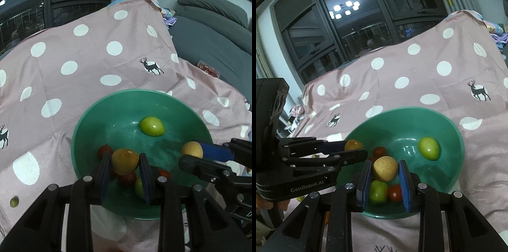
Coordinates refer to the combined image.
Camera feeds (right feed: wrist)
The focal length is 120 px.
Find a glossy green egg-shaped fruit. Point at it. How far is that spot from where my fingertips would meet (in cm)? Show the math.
Where the fingertips would meet: at (385, 165), depth ≈ 12.9 cm
Glossy green egg-shaped fruit: at (429, 148), depth ≈ 20.3 cm
Ahead = object depth - fingertip depth = 20.3 - 12.9 = 7.4 cm
Right of the fingertips ≈ 7.8 cm
Down from the fingertips ≈ -0.8 cm
Total distance = sqrt(ahead^2 + right^2 + down^2) = sqrt(7.4^2 + 7.8^2 + (-0.8)^2) = 10.8 cm
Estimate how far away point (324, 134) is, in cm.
42.7
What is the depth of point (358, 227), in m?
0.14
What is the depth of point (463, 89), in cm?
35.5
